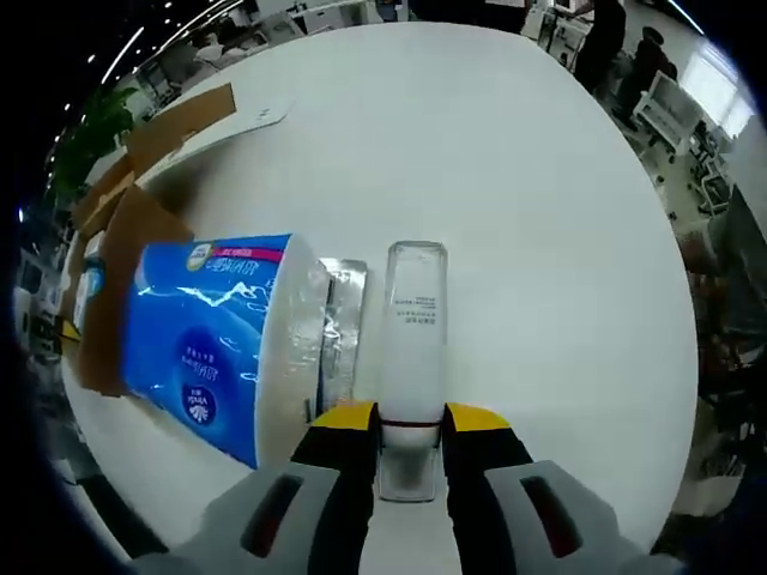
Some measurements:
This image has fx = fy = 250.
Prompt: What does the white tube measure across?
Response: 0.024 m

Prompt: If you stretched a string from the white tube at x=414, y=330 straight to the blue tissue pack at x=210, y=336, how long would it be?
Response: 0.080 m

